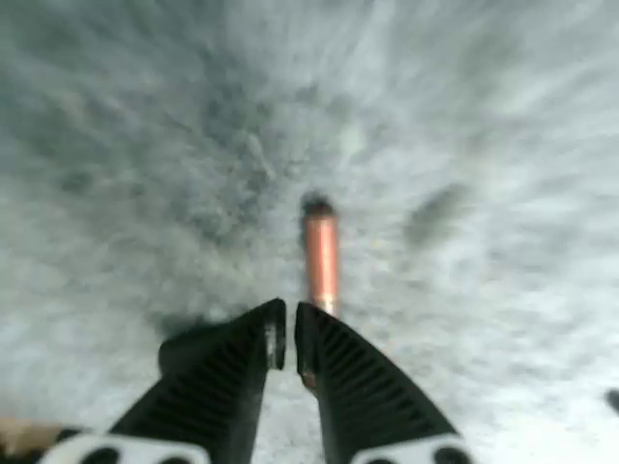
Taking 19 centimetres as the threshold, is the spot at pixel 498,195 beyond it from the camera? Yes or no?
no
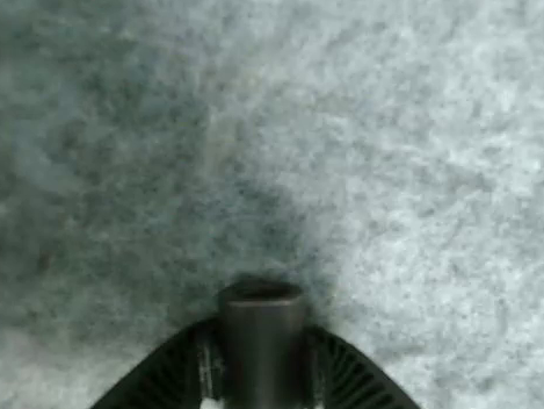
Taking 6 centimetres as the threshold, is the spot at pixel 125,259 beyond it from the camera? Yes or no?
yes
